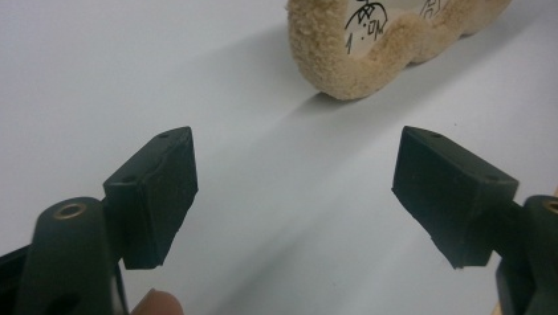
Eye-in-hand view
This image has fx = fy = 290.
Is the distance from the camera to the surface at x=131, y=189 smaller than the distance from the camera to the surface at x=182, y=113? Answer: yes
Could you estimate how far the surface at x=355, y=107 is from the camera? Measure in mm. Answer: ~216 mm
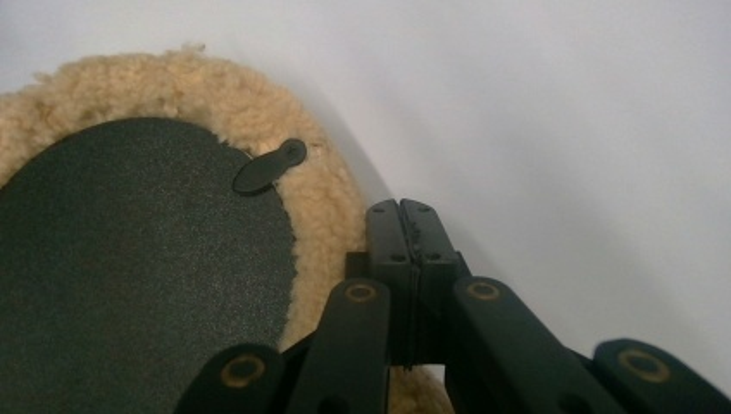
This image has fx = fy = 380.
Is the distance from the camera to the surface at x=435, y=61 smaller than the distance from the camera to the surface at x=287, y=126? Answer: no
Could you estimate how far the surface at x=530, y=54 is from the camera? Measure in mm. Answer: ~137 mm
